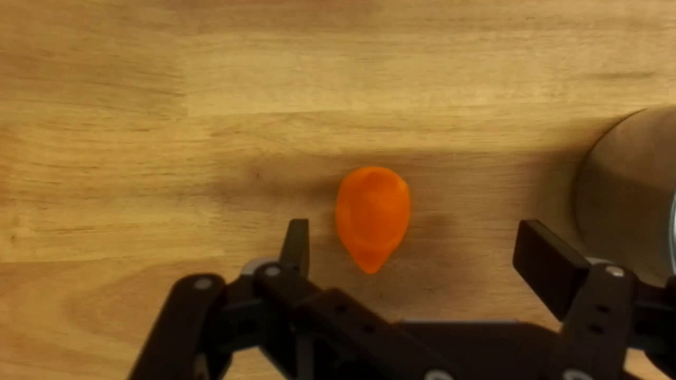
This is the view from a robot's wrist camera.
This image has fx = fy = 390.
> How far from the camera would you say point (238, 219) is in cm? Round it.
Depth: 21 cm.
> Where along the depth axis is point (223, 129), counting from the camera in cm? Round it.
20 cm, roughly.
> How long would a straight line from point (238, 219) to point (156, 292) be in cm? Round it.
Around 6 cm.
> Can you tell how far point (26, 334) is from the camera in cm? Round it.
Estimated at 22 cm.
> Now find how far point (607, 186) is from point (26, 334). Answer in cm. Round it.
They're about 31 cm apart.
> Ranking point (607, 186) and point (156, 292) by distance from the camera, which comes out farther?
My answer is point (156, 292).
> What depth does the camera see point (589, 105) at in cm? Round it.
That's 19 cm.
